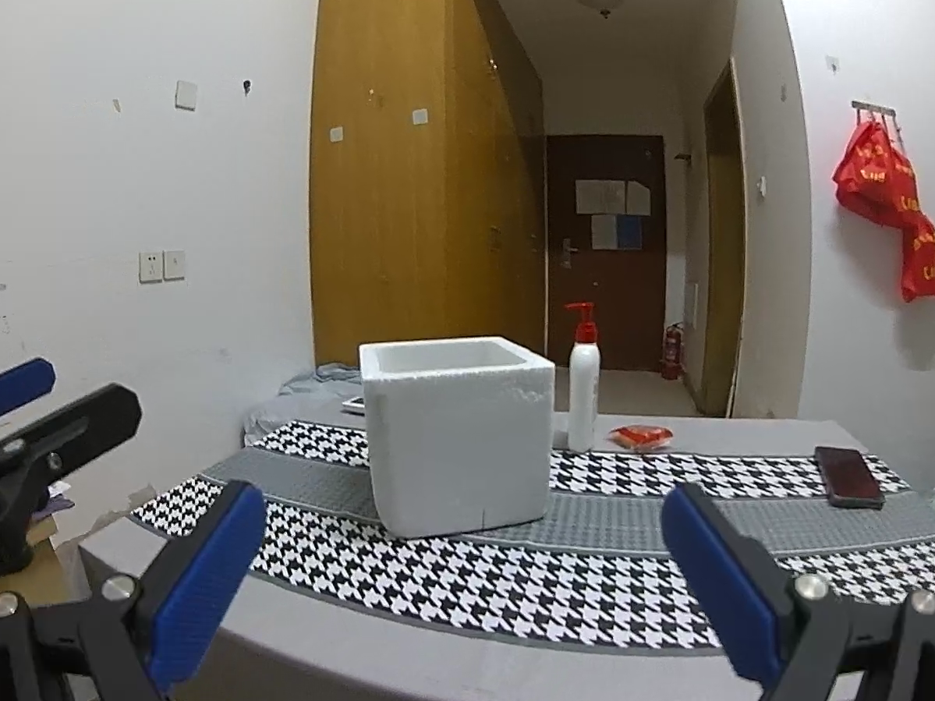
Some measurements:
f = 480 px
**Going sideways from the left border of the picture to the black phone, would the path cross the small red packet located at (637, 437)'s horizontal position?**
yes

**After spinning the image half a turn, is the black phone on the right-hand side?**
no

